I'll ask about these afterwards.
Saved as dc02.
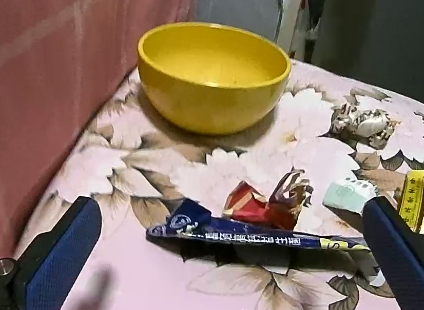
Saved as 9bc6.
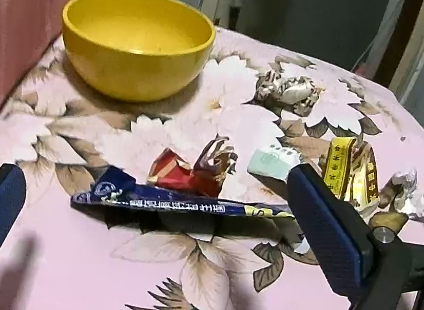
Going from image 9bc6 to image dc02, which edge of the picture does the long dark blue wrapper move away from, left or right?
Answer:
Left
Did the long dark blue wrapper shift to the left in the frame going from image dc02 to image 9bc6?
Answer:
Yes
